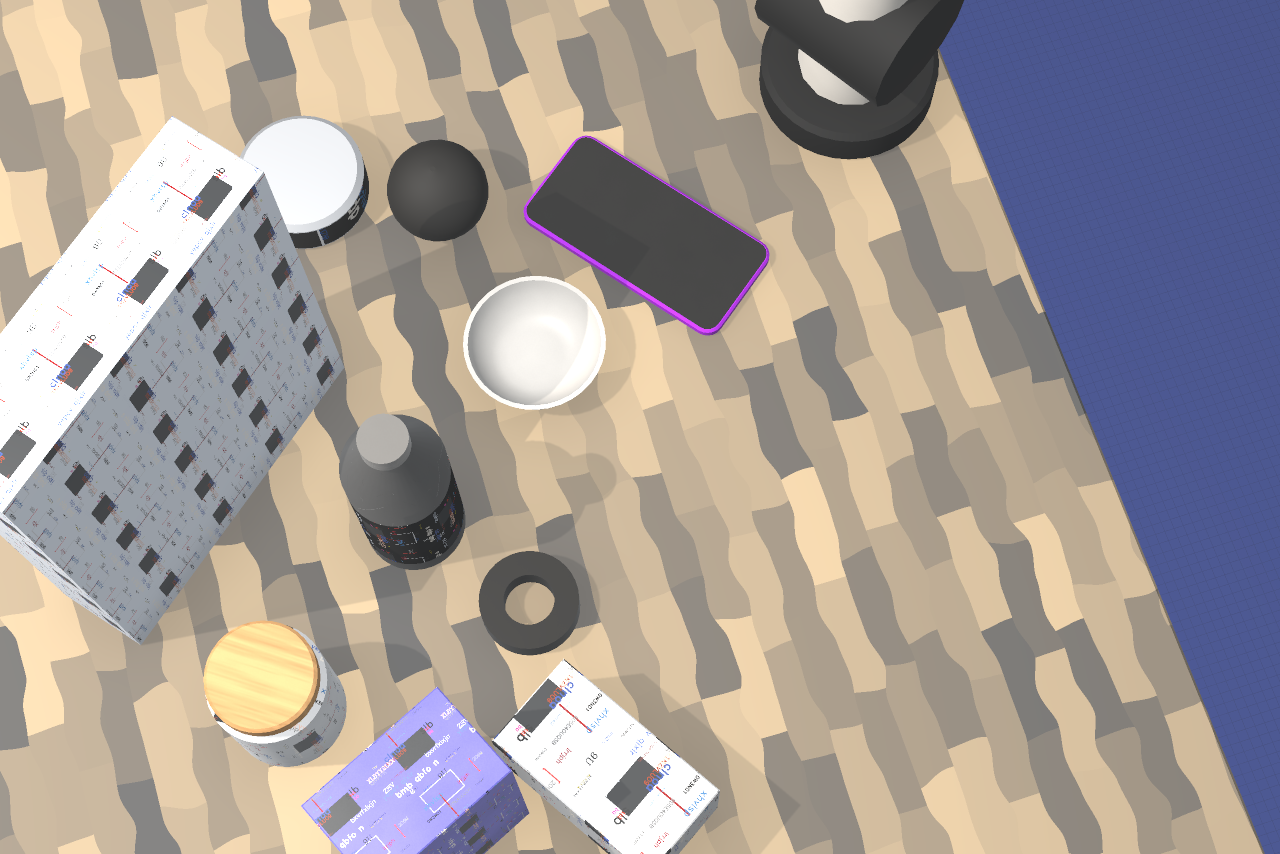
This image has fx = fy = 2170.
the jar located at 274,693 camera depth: 125cm
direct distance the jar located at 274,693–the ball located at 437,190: 35cm
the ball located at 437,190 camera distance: 140cm
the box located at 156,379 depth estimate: 116cm
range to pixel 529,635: 135cm
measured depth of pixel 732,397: 142cm
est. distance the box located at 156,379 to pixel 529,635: 31cm
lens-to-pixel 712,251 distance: 144cm
